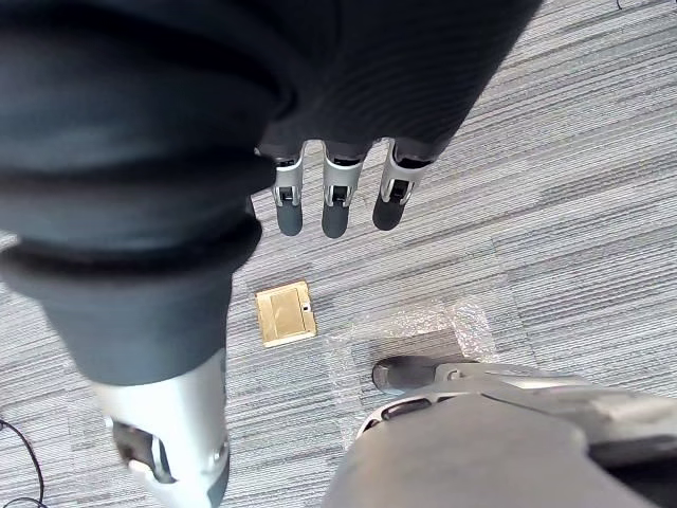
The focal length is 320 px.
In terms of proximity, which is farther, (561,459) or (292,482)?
(292,482)

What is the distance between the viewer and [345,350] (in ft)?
1.847

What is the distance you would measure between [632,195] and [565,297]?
203 millimetres

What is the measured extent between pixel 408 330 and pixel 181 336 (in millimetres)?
532

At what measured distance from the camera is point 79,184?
42 mm

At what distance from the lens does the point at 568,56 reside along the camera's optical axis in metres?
0.578

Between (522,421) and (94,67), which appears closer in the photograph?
(94,67)

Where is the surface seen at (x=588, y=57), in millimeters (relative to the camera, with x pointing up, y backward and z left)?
(376, -571, -467)

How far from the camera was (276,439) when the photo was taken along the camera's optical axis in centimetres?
56.6

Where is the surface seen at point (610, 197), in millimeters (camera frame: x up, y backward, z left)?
(114, -529, -466)

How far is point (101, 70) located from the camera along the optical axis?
3.6 cm

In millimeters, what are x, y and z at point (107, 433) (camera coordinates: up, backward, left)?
(-336, -643, 447)

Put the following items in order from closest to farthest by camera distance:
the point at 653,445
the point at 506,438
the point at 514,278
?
the point at 506,438
the point at 653,445
the point at 514,278

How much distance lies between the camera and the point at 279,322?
593 mm

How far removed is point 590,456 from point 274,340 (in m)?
0.492

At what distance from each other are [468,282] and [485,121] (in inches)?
11.77

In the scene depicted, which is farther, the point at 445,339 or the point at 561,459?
the point at 445,339

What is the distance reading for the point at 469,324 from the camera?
0.540m

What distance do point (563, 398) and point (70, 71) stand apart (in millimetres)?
191

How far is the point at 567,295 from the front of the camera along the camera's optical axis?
1.713ft

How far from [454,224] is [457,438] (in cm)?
50.0

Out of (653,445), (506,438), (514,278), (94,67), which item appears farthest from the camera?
(514,278)

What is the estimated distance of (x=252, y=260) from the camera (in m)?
0.626
